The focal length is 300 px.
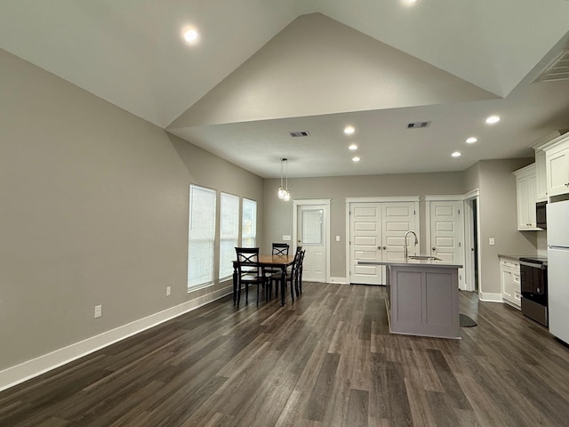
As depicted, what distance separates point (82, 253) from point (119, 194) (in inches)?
31.4

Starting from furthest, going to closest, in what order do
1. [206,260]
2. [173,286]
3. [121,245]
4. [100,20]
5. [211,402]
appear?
[206,260] > [173,286] > [121,245] > [100,20] > [211,402]

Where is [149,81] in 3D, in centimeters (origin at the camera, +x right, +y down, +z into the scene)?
(-160, -157, 352)

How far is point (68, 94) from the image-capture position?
2949mm

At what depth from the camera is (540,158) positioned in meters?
4.54

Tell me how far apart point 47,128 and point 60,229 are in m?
0.97

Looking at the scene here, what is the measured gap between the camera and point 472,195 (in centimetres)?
607

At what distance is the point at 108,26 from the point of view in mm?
2799

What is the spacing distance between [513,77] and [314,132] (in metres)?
2.25

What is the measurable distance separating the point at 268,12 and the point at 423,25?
68.2 inches

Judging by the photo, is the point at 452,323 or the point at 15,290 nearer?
the point at 15,290

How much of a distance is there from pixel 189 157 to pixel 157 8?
2.27 m

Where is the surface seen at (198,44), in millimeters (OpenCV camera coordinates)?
(-977, -1919, 3365)

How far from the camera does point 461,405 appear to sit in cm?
222

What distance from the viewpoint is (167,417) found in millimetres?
2041

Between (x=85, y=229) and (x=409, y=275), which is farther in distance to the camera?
(x=409, y=275)

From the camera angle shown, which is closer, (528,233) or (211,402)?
(211,402)

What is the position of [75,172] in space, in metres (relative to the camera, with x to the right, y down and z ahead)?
(-2.15, -0.42, 3.03)

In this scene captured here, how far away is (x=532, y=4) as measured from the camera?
2219 mm

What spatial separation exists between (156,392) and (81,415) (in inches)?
19.6

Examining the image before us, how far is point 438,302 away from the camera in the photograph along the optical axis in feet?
12.2

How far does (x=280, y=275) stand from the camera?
5688 millimetres

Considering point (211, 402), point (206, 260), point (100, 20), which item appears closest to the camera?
point (211, 402)
